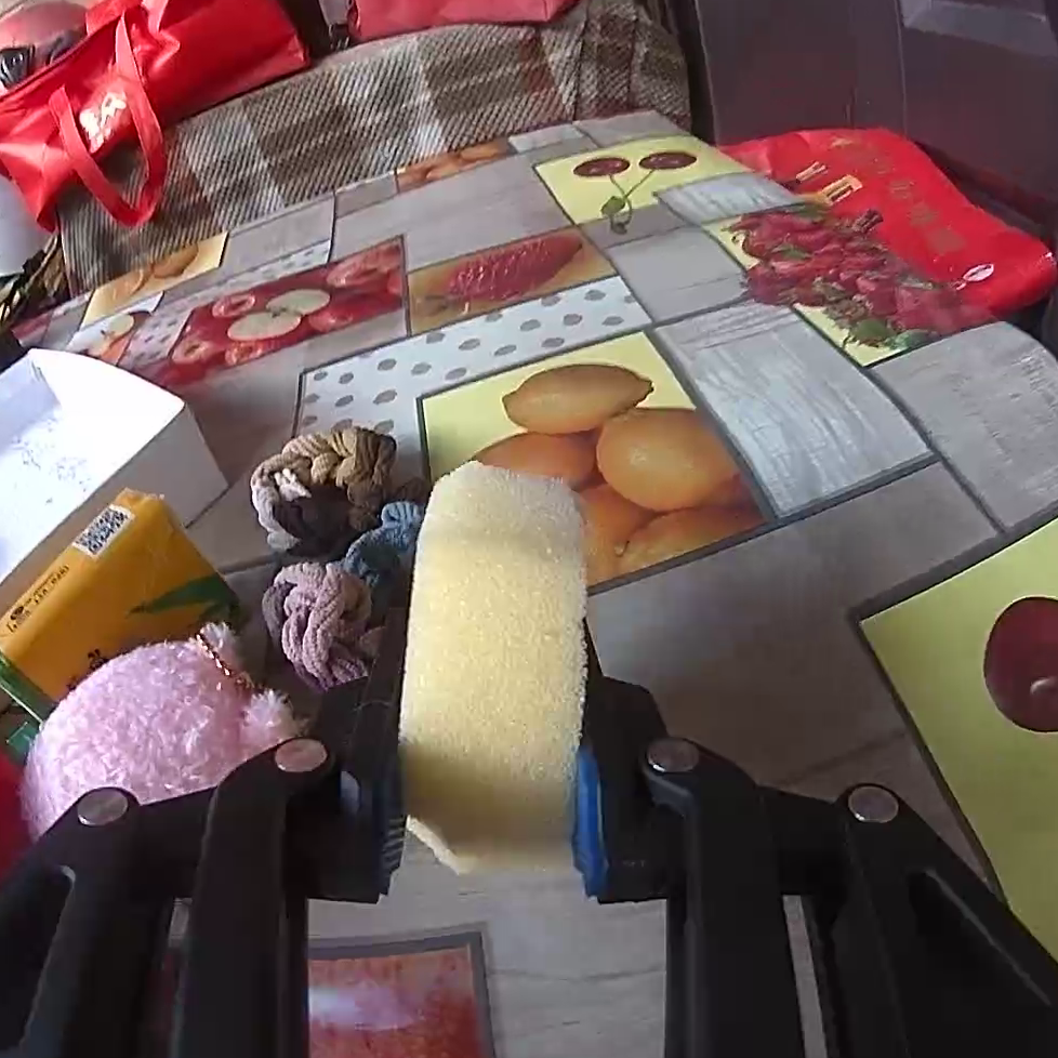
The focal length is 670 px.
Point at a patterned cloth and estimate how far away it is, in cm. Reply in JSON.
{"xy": [375, 107], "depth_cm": 60.6}
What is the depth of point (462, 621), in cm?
8.8
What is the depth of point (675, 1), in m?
0.570
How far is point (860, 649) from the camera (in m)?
0.137
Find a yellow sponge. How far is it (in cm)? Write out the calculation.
Location: (490, 727)
Edges: (404, 662), (585, 676)
Size in the image = sqrt((585 - 404)^2 + (676 - 662)^2) = 182 px
Physical size: about 2.5 cm
Depth = focal length * physical size / size in the image = 670 * 2.5 / 182 = 9.2 cm
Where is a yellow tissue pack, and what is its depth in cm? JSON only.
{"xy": [129, 585], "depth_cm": 16.2}
